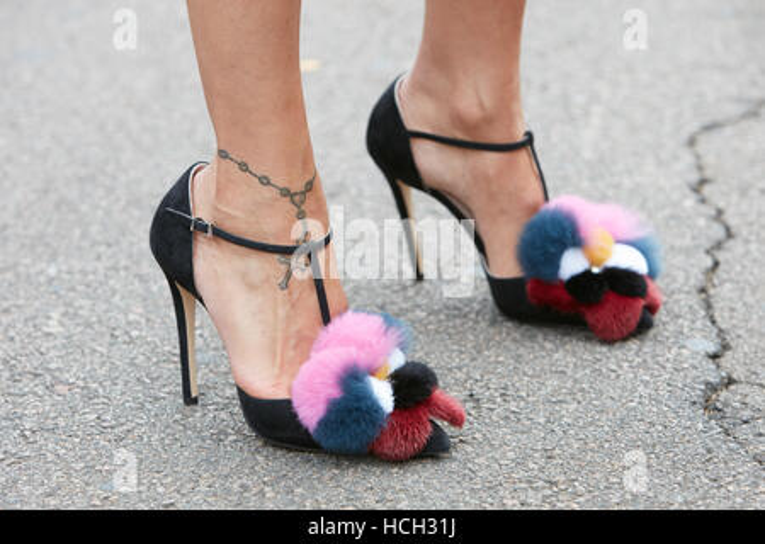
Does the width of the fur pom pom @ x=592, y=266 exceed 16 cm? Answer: nope
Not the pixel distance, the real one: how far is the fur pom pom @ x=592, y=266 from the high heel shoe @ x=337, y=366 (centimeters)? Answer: 25.4 cm
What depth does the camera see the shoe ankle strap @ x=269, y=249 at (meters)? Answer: 1.019 m
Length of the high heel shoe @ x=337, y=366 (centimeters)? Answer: 23.2 cm
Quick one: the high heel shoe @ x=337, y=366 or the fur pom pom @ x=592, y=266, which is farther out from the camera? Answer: the fur pom pom
